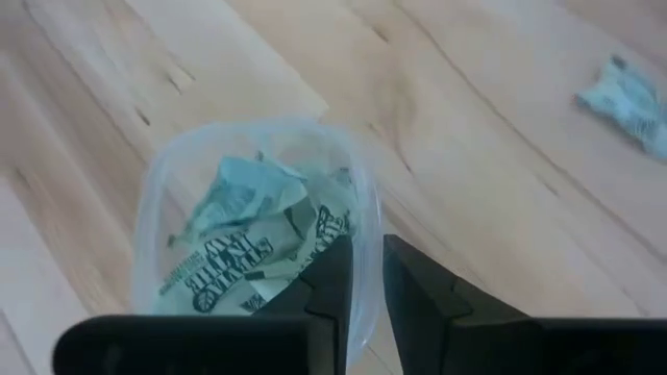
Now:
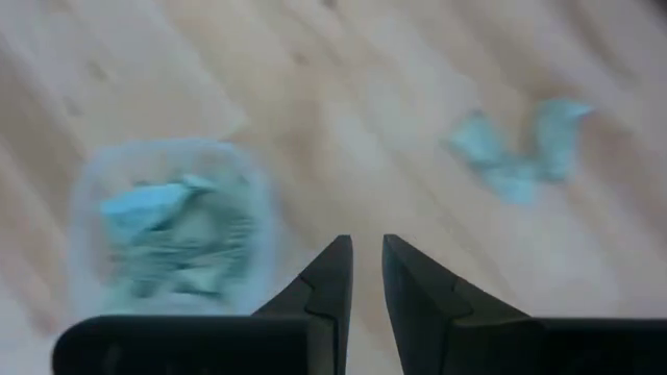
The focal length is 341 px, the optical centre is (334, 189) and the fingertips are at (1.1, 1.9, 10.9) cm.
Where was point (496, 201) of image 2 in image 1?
[645, 166]
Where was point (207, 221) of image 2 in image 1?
[284, 219]
